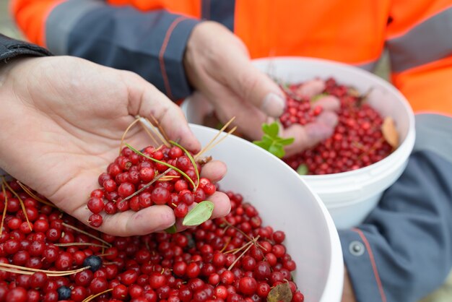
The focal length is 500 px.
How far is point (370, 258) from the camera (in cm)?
45.0
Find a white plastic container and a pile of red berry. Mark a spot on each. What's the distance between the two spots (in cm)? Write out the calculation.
White plastic container: pixel (362, 180), depth ≈ 45.8 cm
Pile of red berry: pixel (149, 183), depth ≈ 38.6 cm
Difference in the image plane ≈ 18.4 cm
Depth difference = 45.8 − 38.6 = 7.2 cm
Straight-line distance = √(difference in the image plane² + depth difference²) = √(18.4² + 7.2²) = 19.8 cm
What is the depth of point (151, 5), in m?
0.592
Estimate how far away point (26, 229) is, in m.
0.400
